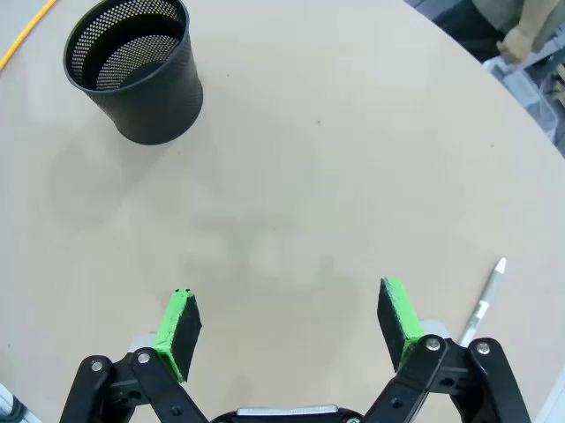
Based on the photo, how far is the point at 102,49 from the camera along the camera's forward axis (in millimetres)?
186

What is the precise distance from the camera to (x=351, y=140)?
0.883 feet

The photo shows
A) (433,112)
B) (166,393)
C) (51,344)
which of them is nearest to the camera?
(166,393)

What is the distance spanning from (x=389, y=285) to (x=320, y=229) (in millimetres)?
138

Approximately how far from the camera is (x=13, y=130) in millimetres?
222

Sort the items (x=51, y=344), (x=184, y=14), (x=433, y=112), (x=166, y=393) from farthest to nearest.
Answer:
(x=433, y=112)
(x=51, y=344)
(x=184, y=14)
(x=166, y=393)

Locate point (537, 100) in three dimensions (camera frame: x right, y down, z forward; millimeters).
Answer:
(1197, -551, 1091)

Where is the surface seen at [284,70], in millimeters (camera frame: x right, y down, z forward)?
(1, -131, 265)

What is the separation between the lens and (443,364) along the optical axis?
0.082 meters

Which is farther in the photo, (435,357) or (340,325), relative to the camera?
(340,325)

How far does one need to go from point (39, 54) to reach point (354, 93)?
12.83 inches

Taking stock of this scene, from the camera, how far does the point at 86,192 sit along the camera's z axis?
23.3cm

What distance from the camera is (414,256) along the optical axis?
0.272 m

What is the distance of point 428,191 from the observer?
0.278 m

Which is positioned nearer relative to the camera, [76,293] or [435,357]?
[435,357]

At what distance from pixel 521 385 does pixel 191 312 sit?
0.422 metres

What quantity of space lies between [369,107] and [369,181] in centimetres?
7.0

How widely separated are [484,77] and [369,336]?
0.318 m

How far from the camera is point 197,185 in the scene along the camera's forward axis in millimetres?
247

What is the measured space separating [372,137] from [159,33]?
19.9 centimetres

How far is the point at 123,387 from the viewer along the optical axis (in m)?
0.081

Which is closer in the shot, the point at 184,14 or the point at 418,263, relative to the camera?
the point at 184,14

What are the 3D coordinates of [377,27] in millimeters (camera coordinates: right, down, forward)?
(98, -198, 283)
